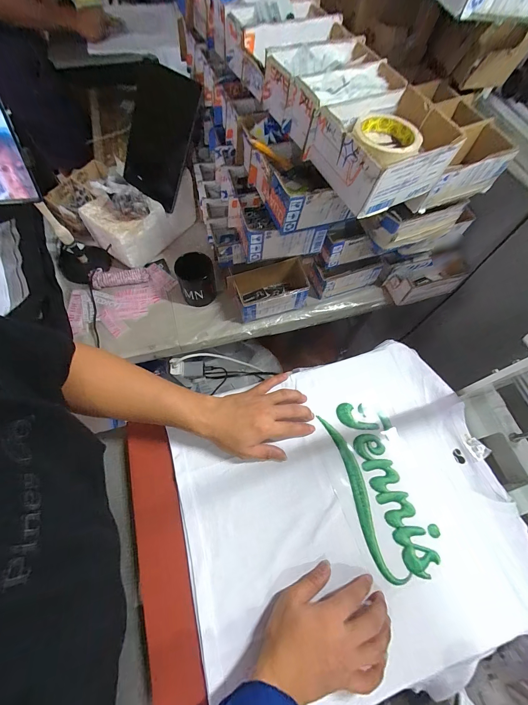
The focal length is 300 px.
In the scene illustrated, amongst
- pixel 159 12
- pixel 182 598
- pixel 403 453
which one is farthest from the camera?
pixel 159 12

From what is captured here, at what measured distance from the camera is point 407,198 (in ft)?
1.452

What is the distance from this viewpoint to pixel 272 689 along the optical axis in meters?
0.292

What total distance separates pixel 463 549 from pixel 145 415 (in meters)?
0.472

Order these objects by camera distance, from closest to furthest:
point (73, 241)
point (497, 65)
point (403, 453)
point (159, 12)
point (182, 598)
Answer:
point (182, 598)
point (403, 453)
point (497, 65)
point (73, 241)
point (159, 12)

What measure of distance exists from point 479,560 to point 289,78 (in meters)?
0.704

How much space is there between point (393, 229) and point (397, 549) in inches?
19.88

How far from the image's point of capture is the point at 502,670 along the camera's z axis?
76.2 centimetres

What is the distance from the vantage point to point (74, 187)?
0.792m

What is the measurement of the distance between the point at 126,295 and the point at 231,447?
0.504 m

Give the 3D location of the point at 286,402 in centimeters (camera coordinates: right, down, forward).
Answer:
(3.3, 7.5, 44.7)

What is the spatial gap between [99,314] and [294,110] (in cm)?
57.5

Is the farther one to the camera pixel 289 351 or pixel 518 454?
pixel 289 351

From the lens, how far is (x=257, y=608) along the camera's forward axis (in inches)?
14.61

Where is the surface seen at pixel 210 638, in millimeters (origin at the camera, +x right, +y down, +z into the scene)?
(-64, 339, 353)

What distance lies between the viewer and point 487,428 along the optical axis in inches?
23.65

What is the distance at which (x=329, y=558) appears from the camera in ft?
1.297

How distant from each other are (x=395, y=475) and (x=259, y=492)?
20.4 centimetres

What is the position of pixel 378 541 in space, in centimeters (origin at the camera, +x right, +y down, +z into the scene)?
(15.7, 25.9, 40.6)

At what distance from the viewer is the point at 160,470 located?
0.438 metres

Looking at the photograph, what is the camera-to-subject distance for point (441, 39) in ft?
1.701

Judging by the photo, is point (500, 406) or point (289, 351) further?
point (289, 351)

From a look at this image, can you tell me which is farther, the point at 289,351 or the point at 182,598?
the point at 289,351
